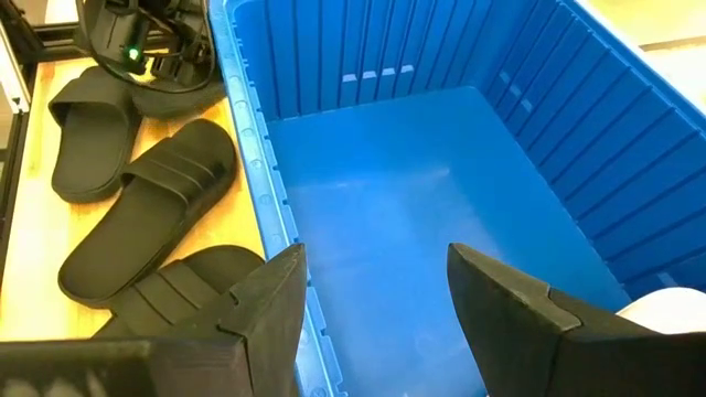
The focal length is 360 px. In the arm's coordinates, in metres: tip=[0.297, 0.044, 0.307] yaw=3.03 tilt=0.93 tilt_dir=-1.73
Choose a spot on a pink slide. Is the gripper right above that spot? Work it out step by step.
Pink slide: at (673, 303)
Spot straight below the gripper: (343, 374)
Offset right in the image: about 0.298 m
Offset up in the image: about 0.049 m
Image right, in the arm's axes = (cos(yaw), sin(yaw)) = (cos(3.03), sin(3.03)) = (-0.994, 0.111)
Image up, in the arm's axes = (-sin(yaw), cos(yaw)) = (-0.111, -0.994)
Move = offset right * image right + offset up * image up = 0.298 * (-0.994, 0.111) + 0.049 * (-0.111, -0.994) = (-0.302, -0.016) m
New position = tip + move = (0.297, 0.044) + (-0.302, -0.016) = (-0.005, 0.028) m
Distance to move = sqrt((-0.302)^2 + (-0.016)^2) = 0.302 m
Lined up (within 0.02 m)? 0.302 >= 0.02, so no
